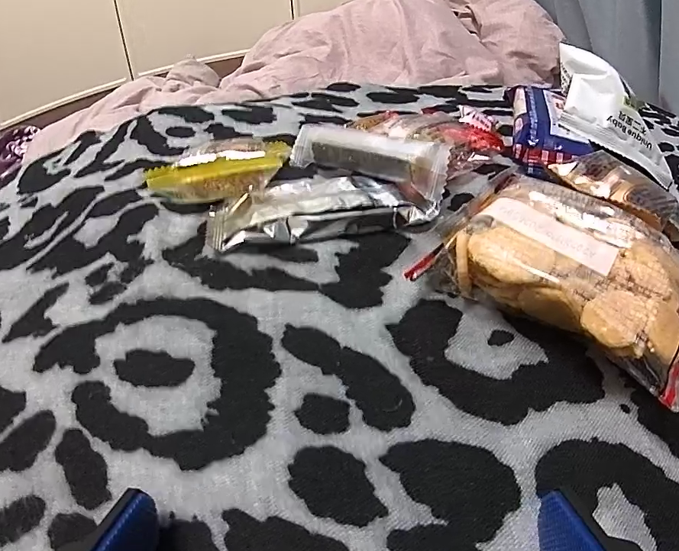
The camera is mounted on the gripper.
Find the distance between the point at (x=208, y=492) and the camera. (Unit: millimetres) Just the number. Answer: 116
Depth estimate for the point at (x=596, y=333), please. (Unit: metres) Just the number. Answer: 0.130
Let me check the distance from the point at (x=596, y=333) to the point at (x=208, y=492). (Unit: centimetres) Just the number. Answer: 12.5
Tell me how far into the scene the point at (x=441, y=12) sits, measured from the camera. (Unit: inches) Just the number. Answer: 32.0
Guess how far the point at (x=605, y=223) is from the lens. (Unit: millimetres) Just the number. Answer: 151
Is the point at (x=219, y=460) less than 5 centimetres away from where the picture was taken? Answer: no
